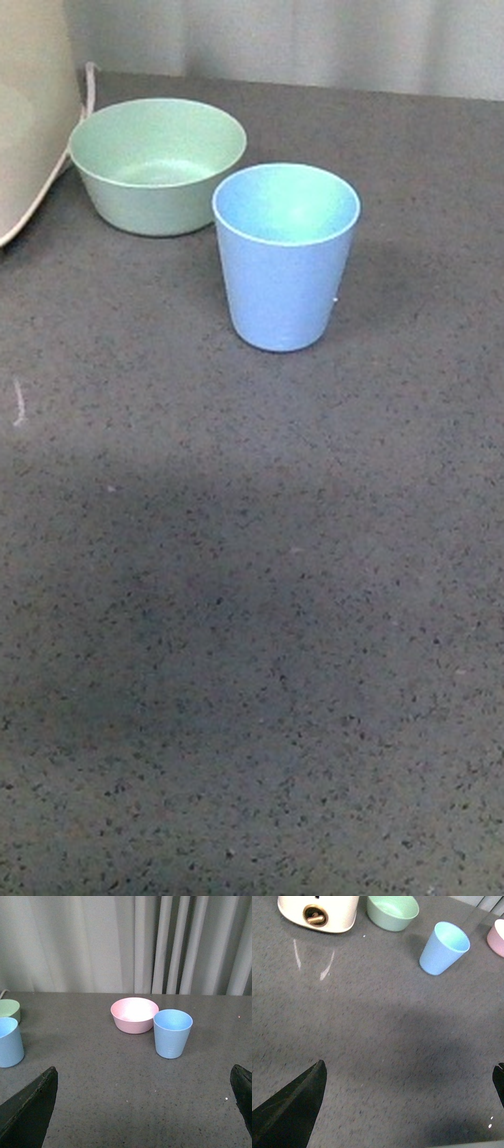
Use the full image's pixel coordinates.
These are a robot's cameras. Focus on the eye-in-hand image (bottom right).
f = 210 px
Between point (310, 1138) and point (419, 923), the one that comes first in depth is point (310, 1138).
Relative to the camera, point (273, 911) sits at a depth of 38cm.
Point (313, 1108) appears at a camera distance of 9cm.
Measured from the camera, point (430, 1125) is 28cm away.
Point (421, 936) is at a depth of 50cm.
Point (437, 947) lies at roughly 37cm from the camera.
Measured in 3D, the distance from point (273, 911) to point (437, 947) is 30cm.
